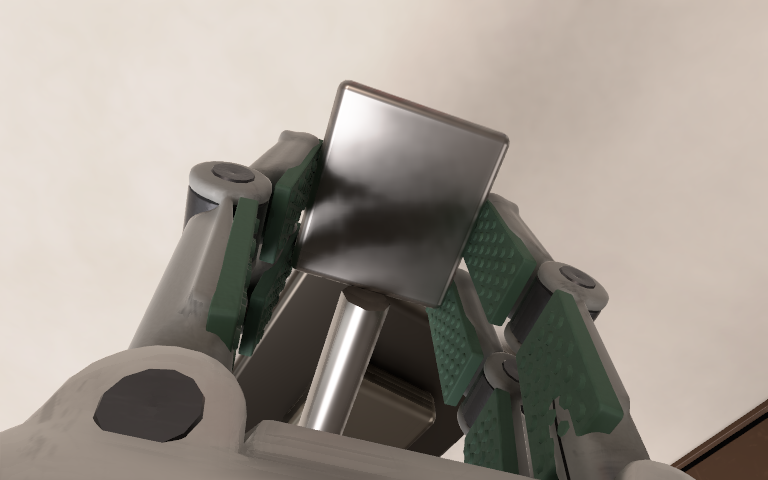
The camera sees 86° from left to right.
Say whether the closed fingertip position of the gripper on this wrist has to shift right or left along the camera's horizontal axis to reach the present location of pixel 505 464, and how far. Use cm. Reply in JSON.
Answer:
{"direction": "right", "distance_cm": 2.5}

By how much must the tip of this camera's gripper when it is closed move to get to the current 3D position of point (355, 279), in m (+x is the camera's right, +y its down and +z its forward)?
(-0.008, 0.008, 0.003)

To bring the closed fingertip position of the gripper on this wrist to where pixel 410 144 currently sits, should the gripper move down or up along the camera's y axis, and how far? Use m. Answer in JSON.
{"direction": "up", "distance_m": 0.032}

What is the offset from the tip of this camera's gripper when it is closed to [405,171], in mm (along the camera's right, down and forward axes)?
(8, -25, -8)

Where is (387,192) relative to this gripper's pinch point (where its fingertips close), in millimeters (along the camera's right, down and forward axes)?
(2, -19, -6)

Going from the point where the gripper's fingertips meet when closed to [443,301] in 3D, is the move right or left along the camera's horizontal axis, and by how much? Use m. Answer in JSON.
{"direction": "right", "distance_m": 0.021}

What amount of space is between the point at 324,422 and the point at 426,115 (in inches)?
4.04

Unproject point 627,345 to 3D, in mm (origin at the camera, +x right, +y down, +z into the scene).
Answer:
(234, 101, 400)

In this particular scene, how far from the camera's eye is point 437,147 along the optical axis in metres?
0.119

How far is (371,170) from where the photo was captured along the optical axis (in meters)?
0.120

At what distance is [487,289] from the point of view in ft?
0.359

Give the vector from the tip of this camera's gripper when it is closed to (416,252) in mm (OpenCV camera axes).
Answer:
(11, -1, 0)

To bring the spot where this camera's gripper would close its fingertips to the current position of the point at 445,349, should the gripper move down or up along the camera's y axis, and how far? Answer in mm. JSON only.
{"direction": "down", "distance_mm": 29}

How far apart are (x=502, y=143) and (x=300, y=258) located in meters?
0.069

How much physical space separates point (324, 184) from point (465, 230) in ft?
0.147

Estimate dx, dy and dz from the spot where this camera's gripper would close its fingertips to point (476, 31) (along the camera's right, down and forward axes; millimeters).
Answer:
(63, -145, 150)

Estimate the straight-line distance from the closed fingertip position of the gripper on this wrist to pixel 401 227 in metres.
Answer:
0.011

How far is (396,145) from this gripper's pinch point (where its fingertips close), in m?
0.034

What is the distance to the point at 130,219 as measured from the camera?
0.341 metres

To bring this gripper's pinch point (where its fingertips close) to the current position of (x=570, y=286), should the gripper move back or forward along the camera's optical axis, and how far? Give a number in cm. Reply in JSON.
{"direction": "back", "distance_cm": 4.0}
